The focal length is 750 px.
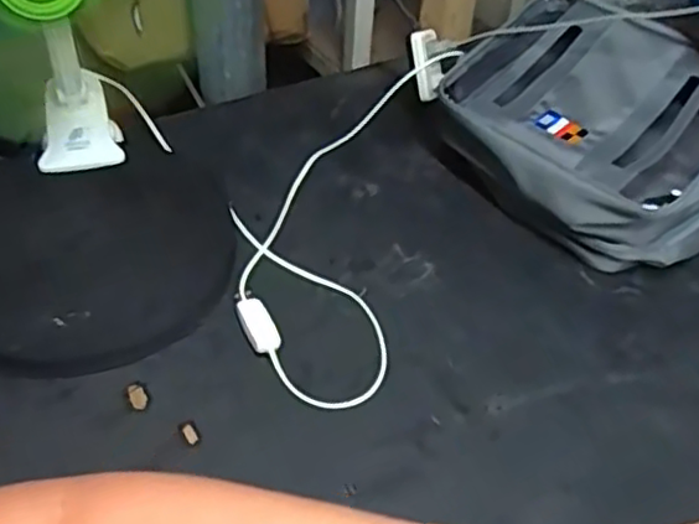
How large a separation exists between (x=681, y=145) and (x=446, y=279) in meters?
0.277

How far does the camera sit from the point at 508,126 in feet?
2.467

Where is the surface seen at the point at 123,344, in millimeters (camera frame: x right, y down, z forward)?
(-186, 68, 616)

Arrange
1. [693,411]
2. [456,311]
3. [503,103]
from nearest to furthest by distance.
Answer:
[693,411]
[456,311]
[503,103]

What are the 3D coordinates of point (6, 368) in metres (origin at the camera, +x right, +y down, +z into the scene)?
(-0.280, 0.087, 0.611)

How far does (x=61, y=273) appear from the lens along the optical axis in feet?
2.168

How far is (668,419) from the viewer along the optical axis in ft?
2.046

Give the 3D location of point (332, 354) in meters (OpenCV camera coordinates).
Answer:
(-0.014, 0.078, 0.636)

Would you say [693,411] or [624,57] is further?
[624,57]

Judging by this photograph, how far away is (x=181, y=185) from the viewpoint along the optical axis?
0.746m

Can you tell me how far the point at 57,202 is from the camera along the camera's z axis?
0.742 metres

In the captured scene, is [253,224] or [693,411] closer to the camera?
[693,411]

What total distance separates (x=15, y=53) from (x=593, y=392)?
125.5 centimetres

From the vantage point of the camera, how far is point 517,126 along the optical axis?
2.459 feet

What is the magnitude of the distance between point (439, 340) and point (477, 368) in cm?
4.2

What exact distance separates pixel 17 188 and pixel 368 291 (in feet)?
1.212

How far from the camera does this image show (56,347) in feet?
1.995

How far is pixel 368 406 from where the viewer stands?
60.1cm

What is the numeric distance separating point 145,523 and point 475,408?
0.361 metres

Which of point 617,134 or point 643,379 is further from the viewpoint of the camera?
point 617,134

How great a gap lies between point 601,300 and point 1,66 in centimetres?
119.4

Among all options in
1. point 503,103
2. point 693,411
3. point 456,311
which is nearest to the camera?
point 693,411

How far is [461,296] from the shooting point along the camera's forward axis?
0.707m
